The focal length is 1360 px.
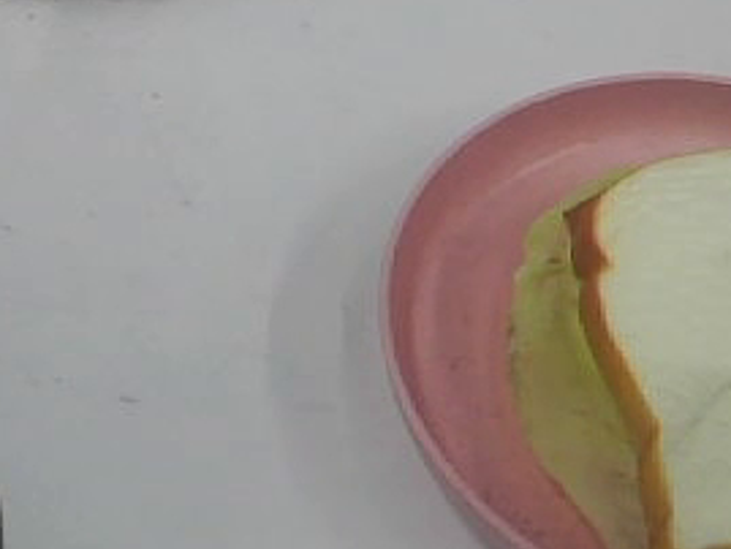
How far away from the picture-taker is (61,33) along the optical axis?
1.704ft

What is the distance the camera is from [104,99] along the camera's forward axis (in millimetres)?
498

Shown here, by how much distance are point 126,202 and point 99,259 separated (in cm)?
2.6

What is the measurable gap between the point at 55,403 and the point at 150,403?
0.028 metres

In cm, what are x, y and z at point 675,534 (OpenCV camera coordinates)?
(7.9, 6.6, 34.6)

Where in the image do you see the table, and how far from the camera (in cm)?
(77,264), 44.9 cm

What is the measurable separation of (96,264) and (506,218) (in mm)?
137

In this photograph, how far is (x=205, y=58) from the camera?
514 millimetres

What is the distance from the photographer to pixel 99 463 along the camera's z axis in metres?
0.404

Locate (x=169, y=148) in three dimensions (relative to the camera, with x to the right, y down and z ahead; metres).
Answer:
(-0.070, -0.045, 0.484)

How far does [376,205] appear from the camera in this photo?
471 millimetres

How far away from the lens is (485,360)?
0.422 metres

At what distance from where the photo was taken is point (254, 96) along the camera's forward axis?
50.1cm

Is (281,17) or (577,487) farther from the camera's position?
(281,17)

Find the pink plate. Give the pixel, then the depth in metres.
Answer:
(457,197), 0.451 metres

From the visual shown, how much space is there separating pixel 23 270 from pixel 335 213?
0.345ft

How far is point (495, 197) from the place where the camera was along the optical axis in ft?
1.505

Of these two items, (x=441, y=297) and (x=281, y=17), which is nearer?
(x=441, y=297)

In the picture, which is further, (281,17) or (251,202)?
(281,17)
